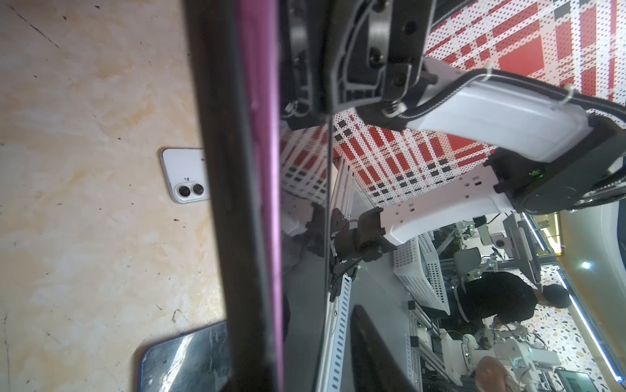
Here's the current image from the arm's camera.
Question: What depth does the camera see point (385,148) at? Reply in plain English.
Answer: The camera sees point (385,148) at a depth of 68.2 centimeters.

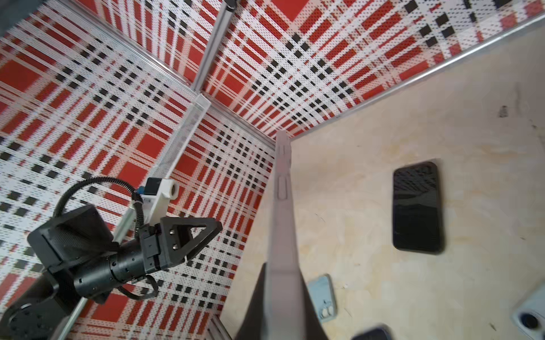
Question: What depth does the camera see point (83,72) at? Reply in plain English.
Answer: The camera sees point (83,72) at a depth of 64.4 centimeters.

